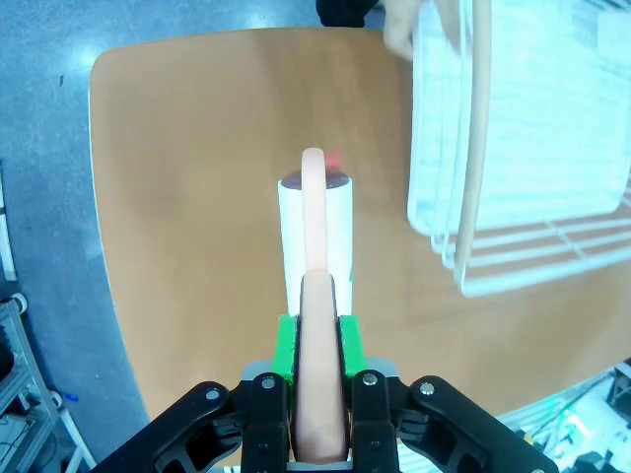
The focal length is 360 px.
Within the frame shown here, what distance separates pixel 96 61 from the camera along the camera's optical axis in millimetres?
316

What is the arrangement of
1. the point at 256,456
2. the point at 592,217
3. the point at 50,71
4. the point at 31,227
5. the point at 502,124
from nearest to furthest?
1. the point at 256,456
2. the point at 502,124
3. the point at 592,217
4. the point at 50,71
5. the point at 31,227

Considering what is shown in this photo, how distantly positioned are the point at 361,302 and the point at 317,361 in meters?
0.318

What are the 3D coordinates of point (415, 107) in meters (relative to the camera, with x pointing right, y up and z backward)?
(0.113, 0.152, -0.374)

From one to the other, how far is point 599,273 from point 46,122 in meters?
1.648

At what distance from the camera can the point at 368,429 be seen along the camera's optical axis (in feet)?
0.274

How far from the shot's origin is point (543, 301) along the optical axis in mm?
484

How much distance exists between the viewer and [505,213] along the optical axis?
433mm

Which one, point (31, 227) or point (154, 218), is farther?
point (31, 227)

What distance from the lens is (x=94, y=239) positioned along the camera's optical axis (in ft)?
3.680

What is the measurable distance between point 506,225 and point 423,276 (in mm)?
139

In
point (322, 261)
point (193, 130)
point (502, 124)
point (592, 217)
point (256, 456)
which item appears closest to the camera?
point (256, 456)

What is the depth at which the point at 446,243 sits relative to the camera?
1.345ft

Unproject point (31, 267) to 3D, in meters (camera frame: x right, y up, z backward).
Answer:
(-1.132, -0.102, -1.100)

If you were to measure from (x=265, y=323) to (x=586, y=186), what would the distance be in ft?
1.715

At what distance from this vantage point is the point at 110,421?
1.303 meters

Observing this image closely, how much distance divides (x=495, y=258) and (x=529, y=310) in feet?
0.423

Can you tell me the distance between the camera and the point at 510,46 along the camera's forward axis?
1.190 ft

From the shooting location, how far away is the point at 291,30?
345 millimetres

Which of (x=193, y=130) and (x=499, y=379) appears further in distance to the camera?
(x=499, y=379)

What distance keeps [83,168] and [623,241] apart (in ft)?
5.032

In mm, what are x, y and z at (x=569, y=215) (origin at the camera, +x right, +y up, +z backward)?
(393, 41, -454)
